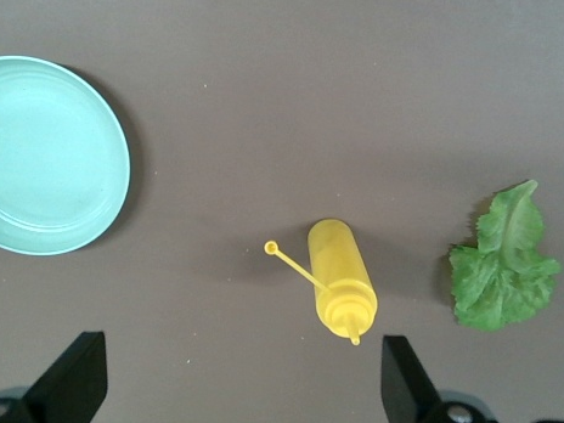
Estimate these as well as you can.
Seen from the wrist camera, if a straight sideways move brings the gripper against the lettuce leaf, which side of the lettuce leaf, left or right, stays untouched?
right
To place a caption next to the lettuce leaf outside the gap between the lettuce leaf and the gripper, should it sit to the right or left of the lettuce leaf?
right
From the camera's perspective, should a hand pushing the yellow squeeze bottle at pixel (342, 282) sideways away from the gripper start on its left or right side?
left
Would moving the gripper left in the camera's view bring it closer to the yellow squeeze bottle at pixel (342, 282)?
no
